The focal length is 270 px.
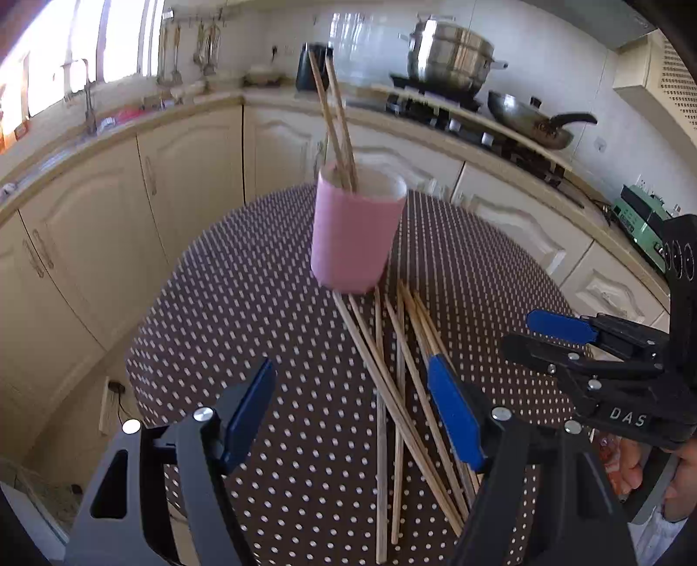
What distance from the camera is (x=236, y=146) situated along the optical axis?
2.821 ft

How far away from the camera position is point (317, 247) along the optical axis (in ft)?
0.83

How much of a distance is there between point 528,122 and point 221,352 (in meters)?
0.86

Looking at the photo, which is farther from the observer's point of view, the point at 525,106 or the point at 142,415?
the point at 525,106

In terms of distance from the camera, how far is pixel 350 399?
20.0cm

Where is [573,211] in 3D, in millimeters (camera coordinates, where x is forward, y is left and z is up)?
(463, -544, 195)

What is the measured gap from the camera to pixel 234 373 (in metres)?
0.20

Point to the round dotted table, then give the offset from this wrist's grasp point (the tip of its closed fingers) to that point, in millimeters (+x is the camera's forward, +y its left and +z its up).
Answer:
(262, 314), offset (112, 83, 13)

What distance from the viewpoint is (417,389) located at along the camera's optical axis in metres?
0.21

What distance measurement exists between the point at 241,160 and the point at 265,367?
1.07 metres

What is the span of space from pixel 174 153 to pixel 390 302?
2.773 ft

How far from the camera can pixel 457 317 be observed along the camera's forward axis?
10.93 inches

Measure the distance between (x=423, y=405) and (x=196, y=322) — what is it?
0.705 ft

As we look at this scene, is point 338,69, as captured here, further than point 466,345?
Yes

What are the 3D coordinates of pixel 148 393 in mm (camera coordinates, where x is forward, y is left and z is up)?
(166, 170, -87)

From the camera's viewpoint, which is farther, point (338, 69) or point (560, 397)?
point (338, 69)

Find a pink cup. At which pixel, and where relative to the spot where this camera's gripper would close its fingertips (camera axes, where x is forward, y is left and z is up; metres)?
[355, 235], offset (0.093, -0.005, 0.082)

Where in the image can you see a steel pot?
[449, 52]

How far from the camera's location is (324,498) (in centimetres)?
14.5

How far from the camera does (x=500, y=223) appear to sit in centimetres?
60.6

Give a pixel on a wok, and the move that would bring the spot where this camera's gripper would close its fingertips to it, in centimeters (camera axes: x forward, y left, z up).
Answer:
(532, 122), offset (37.1, -50.2, 50.1)
